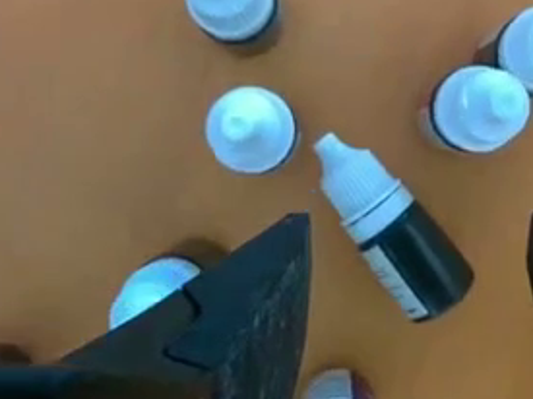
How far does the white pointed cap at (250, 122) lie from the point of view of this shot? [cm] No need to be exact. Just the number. 12
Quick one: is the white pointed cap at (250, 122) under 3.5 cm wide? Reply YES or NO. YES.
